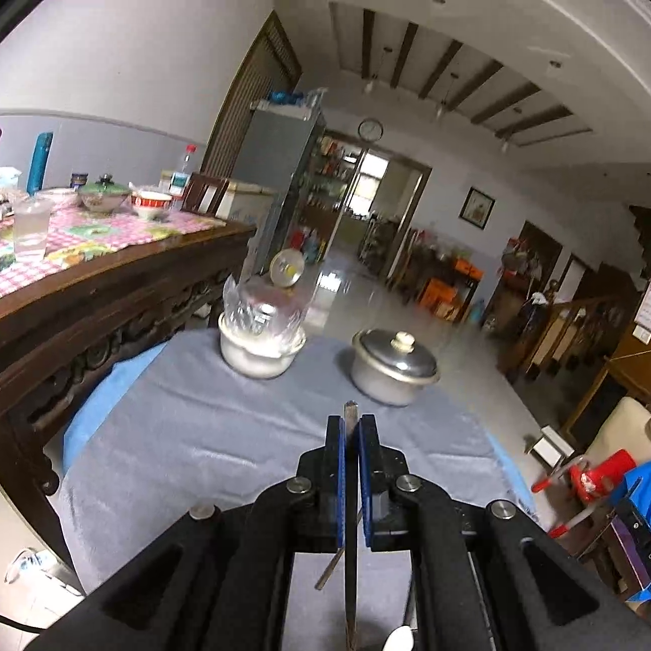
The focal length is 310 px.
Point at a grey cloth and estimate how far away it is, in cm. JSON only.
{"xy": [194, 431], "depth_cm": 41.9}
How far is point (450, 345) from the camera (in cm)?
335.2
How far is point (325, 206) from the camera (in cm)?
445.7
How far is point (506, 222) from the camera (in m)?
4.299
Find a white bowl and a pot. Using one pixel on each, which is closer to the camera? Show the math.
White bowl: at (258, 365), depth: about 57.2 cm
Pot: at (392, 368), depth: about 63.7 cm
Compare the depths: 57.2 < 63.7
Closer: white bowl
